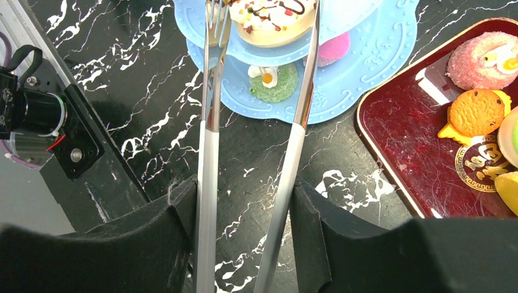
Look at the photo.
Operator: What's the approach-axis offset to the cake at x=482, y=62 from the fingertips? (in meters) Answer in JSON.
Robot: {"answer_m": 0.12}
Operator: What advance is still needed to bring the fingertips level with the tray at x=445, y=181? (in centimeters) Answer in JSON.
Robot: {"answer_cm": 6}
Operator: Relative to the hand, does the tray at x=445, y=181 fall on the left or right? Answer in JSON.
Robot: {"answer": "right"}
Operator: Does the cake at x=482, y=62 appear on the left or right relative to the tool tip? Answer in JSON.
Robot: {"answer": "right"}
